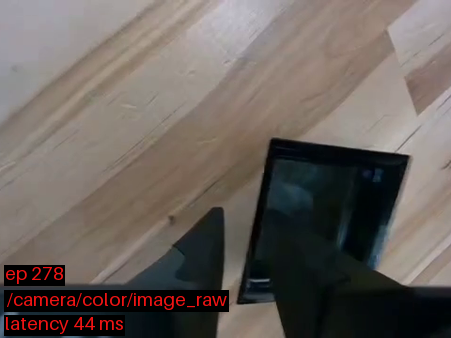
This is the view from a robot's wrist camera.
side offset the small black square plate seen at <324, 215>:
Right: 1.2 inches
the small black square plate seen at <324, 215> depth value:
4.5 inches
